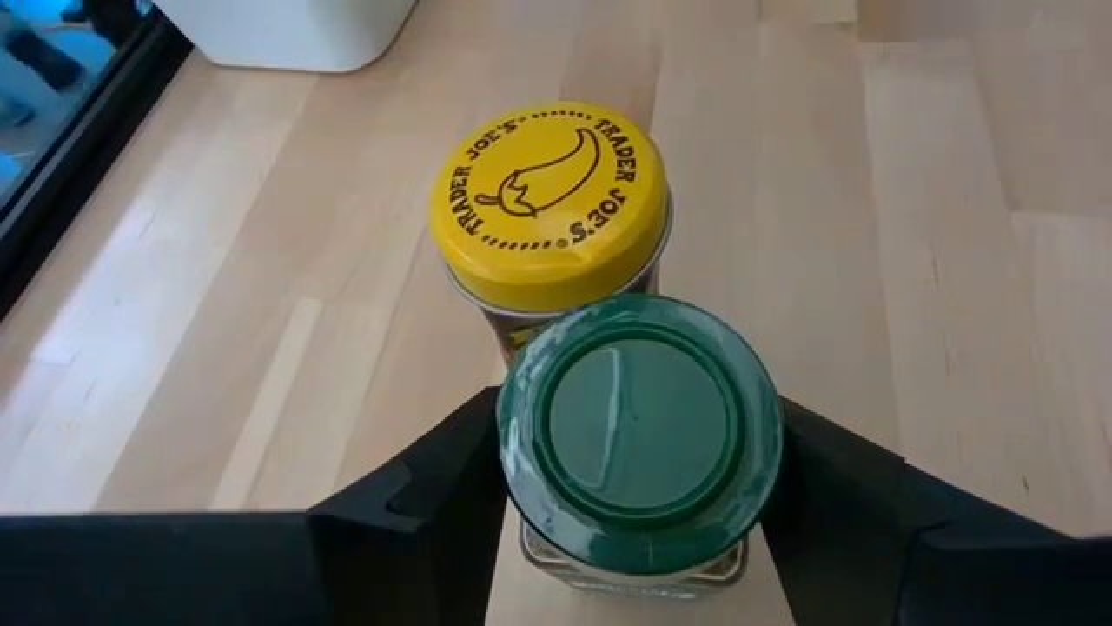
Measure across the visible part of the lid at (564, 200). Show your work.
True size ≈ 4.5 cm
Edge pixels: (446, 260), (658, 154)
Size in the image = sqrt((658 - 446)^2 + (260 - 154)^2) = 237 px
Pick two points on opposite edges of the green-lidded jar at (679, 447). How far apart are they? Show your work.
True size ≈ 4.2 cm
Edge pixels: (501, 432), (781, 457)
Size in the image = sqrt((781 - 501)^2 + (457 - 432)^2) = 281 px
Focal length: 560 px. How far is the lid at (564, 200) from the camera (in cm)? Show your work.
Distance from the camera = focal length * true size / size in the image = 560 * 4.5 / 237 = 10.6 cm
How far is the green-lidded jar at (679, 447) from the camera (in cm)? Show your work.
Distance from the camera = focal length * true size / size in the image = 560 * 4.2 / 281 = 8.4 cm
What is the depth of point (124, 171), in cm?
29.9
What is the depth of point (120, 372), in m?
0.236
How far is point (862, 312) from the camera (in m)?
0.201
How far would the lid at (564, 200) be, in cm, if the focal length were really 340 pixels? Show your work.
Distance from the camera = focal length * true size / size in the image = 340 * 4.5 / 237 = 6.5 cm
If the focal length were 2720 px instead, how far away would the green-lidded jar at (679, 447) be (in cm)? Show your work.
Distance from the camera = focal length * true size / size in the image = 2720 * 4.2 / 281 = 40.7 cm
